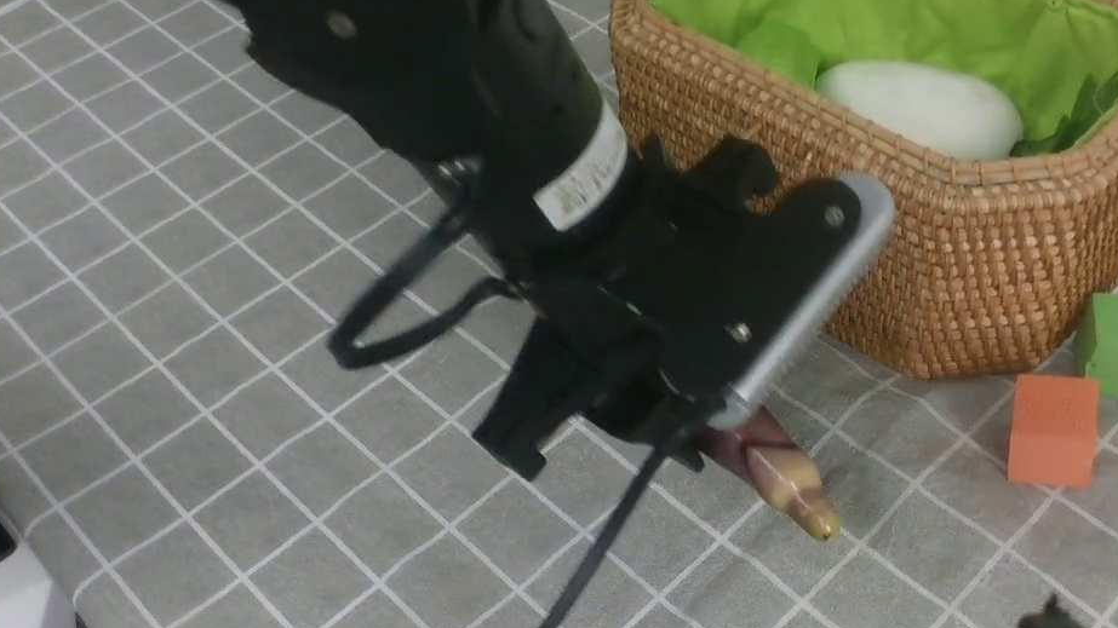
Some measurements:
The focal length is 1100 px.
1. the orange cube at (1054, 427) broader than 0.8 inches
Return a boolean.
true
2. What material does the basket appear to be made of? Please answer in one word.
Wicker
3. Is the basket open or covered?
Open at the top
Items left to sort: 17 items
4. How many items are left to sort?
17 items
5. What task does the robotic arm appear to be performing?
Picking up an object
